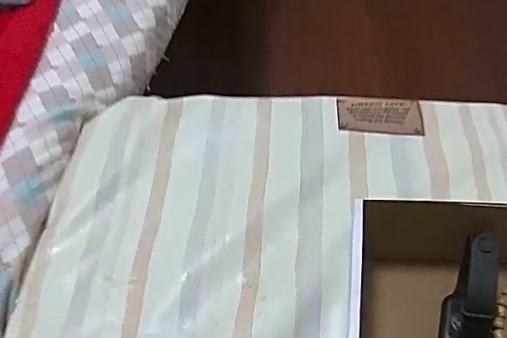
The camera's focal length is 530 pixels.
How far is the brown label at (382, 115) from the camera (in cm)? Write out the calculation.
Physical span ≈ 7.6 cm
Endpoints: (337, 113), (422, 118)
Span in pixels = sqrt((422 - 337)^2 + (118 - 113)^2) = 85 px
Distance from the camera = focal length * physical span / span in pixels = 530 * 7.6 / 85 = 47.4 cm
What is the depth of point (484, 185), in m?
0.40
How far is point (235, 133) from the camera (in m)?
0.45
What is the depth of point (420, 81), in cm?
112.9
